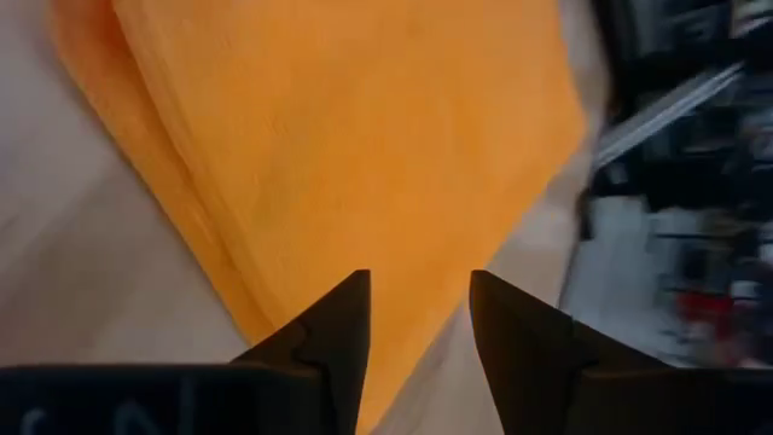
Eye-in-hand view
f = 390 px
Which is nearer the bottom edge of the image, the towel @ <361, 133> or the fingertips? the fingertips
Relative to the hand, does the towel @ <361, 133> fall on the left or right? left
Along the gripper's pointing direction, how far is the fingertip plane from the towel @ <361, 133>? 6.8cm
